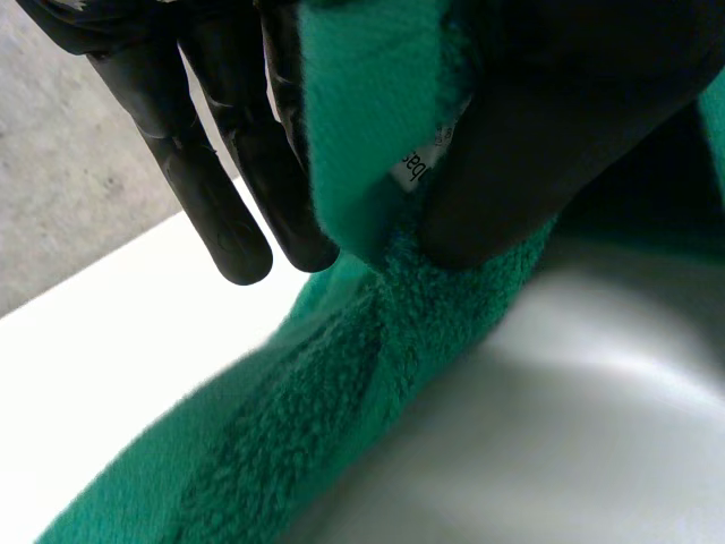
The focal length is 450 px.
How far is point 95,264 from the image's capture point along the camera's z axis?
53.5 cm

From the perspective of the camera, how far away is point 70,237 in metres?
0.54

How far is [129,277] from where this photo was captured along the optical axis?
1.265ft

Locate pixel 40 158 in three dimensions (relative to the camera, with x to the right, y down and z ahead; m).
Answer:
(-0.377, -0.137, 0.514)

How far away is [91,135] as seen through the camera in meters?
0.56

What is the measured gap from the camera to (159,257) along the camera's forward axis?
15.84 inches

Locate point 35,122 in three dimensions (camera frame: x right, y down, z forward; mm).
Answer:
(-381, -178, 512)

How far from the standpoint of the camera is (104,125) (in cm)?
56.8

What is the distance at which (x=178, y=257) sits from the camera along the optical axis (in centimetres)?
37.0

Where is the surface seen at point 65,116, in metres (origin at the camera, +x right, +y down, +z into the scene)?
(-0.362, -0.194, 0.534)

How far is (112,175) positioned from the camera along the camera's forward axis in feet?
1.88

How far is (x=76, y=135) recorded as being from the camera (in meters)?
0.54
